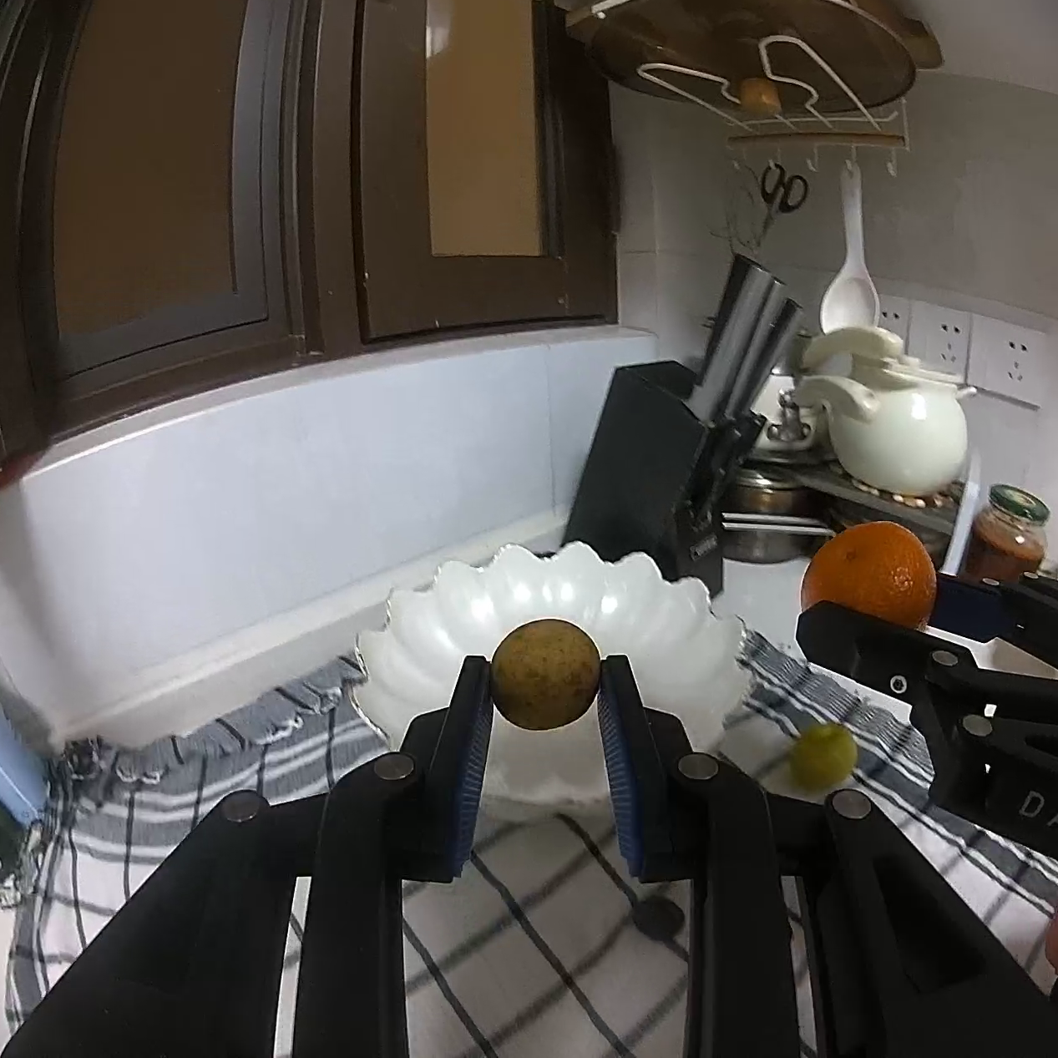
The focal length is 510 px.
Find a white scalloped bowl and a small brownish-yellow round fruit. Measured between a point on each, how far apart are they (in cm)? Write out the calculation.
White scalloped bowl: at (635, 607), depth ≈ 44.9 cm
Small brownish-yellow round fruit: at (544, 673), depth ≈ 10.8 cm
Offset across the image ≈ 8.6 cm
Depth offset = 44.9 - 10.8 = 34.1 cm
Distance = √(offset across the image² + depth offset²) = √(8.6² + 34.1²) = 35.2 cm
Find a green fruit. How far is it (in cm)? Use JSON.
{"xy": [822, 756], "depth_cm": 27.8}
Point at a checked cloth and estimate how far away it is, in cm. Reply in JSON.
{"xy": [157, 798], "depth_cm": 27.0}
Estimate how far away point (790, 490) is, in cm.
52.3
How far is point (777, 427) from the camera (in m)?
0.506
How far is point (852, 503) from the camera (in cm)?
48.0
